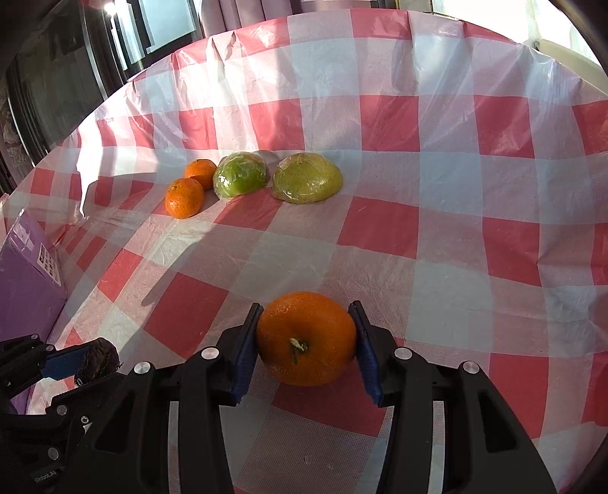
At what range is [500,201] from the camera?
0.459 feet

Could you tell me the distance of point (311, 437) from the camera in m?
0.088

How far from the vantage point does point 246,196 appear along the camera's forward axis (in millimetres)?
217

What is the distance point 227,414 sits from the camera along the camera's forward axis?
0.099m

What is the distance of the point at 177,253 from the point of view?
184mm

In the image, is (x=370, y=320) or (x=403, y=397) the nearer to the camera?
(x=403, y=397)

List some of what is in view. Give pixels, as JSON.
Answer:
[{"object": "purple box", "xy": [27, 274]}]

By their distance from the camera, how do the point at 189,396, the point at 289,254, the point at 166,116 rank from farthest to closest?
1. the point at 166,116
2. the point at 289,254
3. the point at 189,396

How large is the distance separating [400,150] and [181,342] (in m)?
0.233

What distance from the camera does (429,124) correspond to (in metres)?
0.161

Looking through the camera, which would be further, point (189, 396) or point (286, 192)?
point (286, 192)

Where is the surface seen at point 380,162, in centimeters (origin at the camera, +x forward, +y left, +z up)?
(19.7, -6.9, 8.3)

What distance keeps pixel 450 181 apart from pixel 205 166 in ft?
0.781

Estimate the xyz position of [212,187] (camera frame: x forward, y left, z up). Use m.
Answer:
(0.232, 0.100, 0.069)

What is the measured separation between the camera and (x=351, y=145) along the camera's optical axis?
20.4 centimetres

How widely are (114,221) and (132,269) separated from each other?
0.469 ft

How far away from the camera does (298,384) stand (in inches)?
3.49

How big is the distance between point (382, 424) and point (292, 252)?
12.3 centimetres
